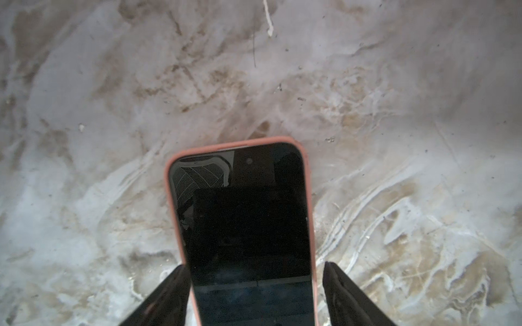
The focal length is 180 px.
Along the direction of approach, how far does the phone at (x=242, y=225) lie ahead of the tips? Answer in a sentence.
Looking down the gripper's axis, the fingertips are behind the phone at (x=242, y=225) by 1.7 centimeters.

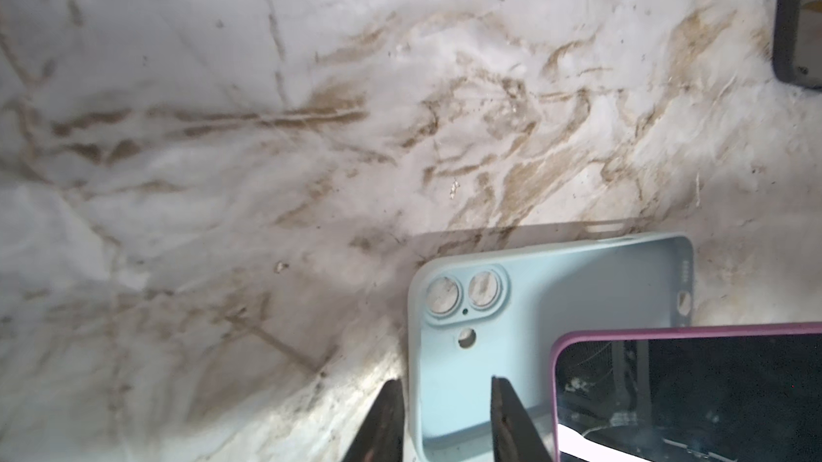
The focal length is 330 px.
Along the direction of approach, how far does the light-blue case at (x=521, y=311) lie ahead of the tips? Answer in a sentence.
Looking down the gripper's axis, the fingertips are behind the light-blue case at (x=521, y=311) by 4.6 centimeters.

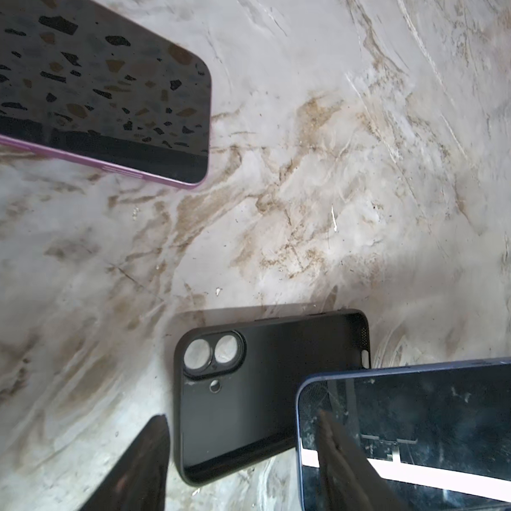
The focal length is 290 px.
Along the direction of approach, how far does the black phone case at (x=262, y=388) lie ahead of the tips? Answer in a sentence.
Looking down the gripper's axis, the fingertips are behind the black phone case at (x=262, y=388) by 6.6 centimeters.

